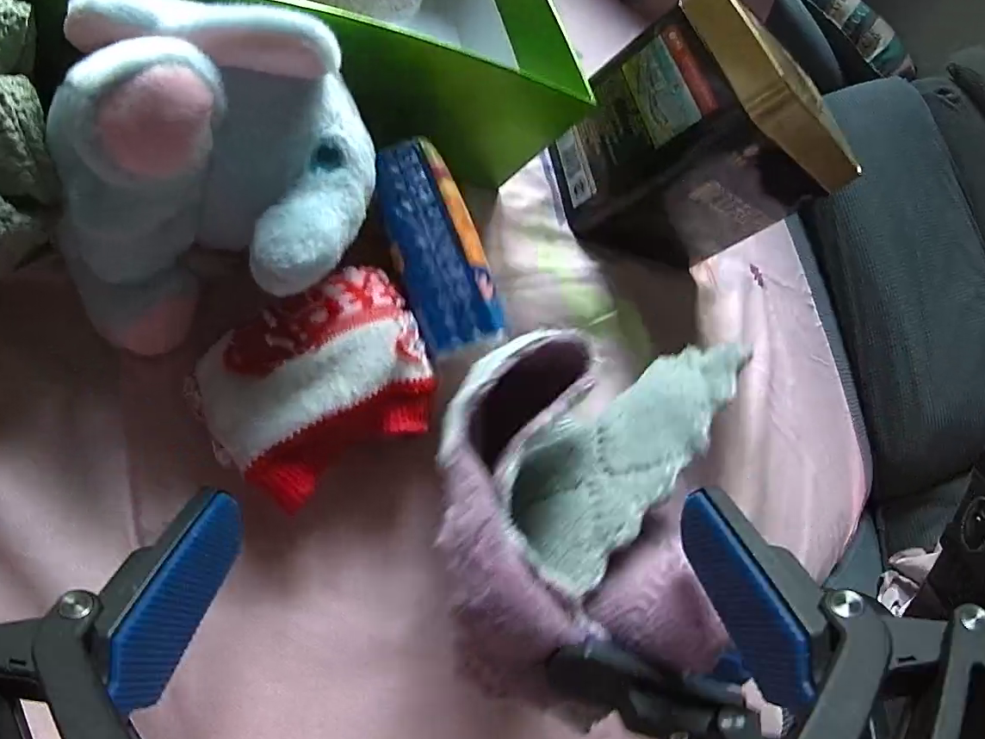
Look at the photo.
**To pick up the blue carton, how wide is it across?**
Around 0.028 metres, I'd say.

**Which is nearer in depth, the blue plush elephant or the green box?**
Going with the blue plush elephant.

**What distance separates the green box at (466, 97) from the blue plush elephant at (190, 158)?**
~0.124 metres

